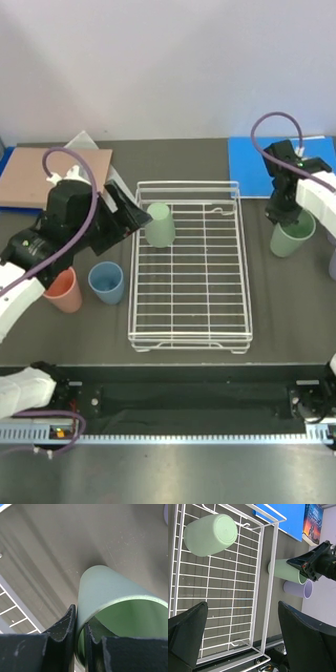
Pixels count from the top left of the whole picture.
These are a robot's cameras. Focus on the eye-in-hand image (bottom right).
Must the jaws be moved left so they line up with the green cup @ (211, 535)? Yes
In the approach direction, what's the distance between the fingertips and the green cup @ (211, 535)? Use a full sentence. Moving straight along its axis, the tool tip reaches the level of the green cup @ (211, 535) after 5.4 in.
